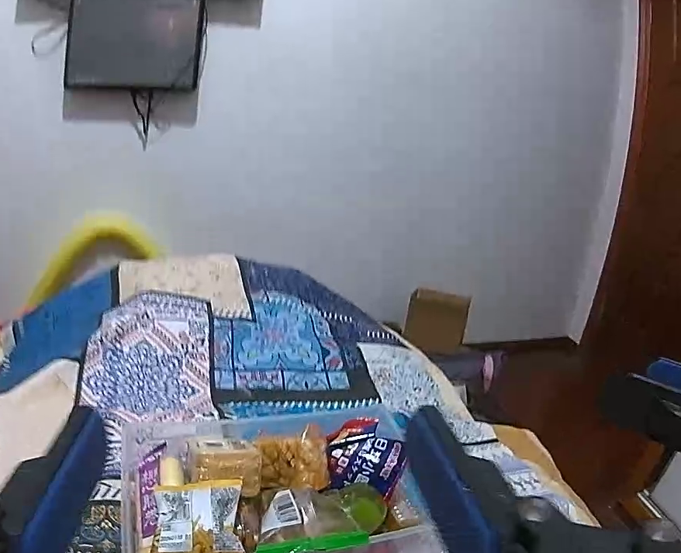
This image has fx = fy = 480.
[INFO] the surface at column 215, row 167 z distance from camera: 1.42 meters
[INFO] the surface at column 196, row 71 distance from lens: 1.23 meters
[INFO] Euclidean distance the surface at column 60, row 171 to the surface at column 215, row 167: 0.49 meters
[INFO] estimated depth of the surface at column 486, row 44: 1.57 meters
[INFO] the surface at column 299, row 75 depth from viewpoint: 1.40 meters
[INFO] the surface at column 60, row 171 observed depth: 1.25 meters
[INFO] the surface at column 604, row 148 distance from lens: 1.95 meters
[INFO] camera-to-surface at column 258, row 138 distance: 1.43 meters
